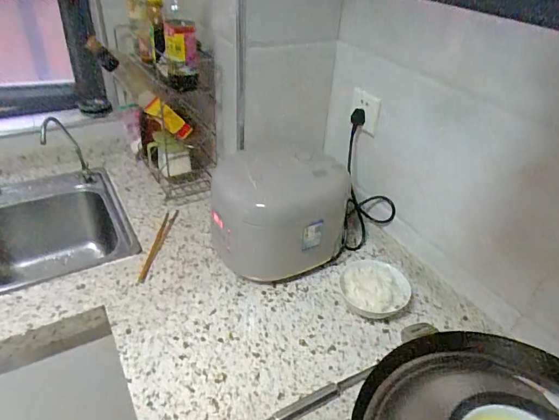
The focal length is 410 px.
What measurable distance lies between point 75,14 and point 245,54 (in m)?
0.498

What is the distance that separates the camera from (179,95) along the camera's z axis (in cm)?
88.9

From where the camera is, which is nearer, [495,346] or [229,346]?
[495,346]

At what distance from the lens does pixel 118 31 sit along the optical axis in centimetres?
99.6

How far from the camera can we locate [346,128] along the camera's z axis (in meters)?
1.168

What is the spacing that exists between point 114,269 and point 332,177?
1.568 feet

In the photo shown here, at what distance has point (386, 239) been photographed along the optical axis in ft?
2.967

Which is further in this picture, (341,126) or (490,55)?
(341,126)

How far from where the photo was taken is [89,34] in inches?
42.12

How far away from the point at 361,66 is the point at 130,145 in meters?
0.657

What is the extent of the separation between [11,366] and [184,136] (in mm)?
566

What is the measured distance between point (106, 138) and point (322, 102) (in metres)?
0.609

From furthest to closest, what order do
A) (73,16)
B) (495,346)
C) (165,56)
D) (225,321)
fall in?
(73,16)
(165,56)
(225,321)
(495,346)

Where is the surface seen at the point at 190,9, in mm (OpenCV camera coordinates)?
(-170, -383, 784)

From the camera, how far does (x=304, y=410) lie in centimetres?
61.3

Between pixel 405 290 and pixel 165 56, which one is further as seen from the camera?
pixel 165 56

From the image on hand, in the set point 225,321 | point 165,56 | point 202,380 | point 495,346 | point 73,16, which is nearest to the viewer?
point 495,346

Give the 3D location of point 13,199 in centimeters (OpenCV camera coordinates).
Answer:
(-64.2, -2.4, 98.8)

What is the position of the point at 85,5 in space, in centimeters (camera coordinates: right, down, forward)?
(-49.3, -51.8, 103.9)

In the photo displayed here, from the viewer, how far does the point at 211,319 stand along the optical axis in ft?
2.442

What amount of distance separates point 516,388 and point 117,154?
106.5 centimetres

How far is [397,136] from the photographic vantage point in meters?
0.890

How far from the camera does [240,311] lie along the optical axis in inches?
29.96
